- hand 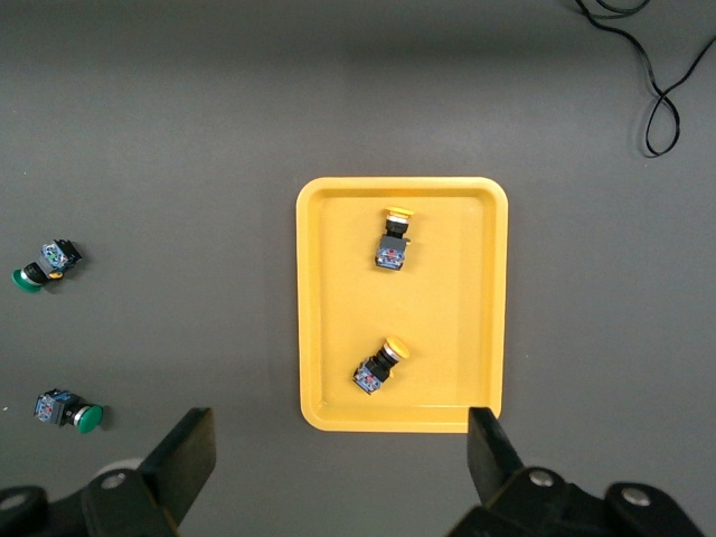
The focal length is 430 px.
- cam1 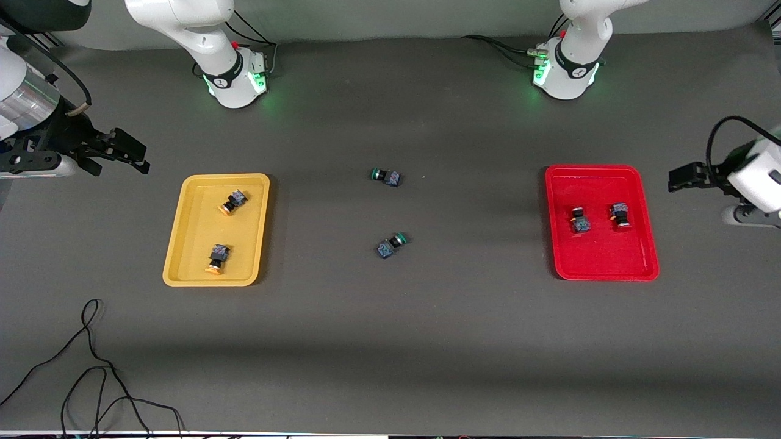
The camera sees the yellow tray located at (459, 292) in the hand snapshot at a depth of 576 mm.
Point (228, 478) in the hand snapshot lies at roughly 623 mm from the camera.
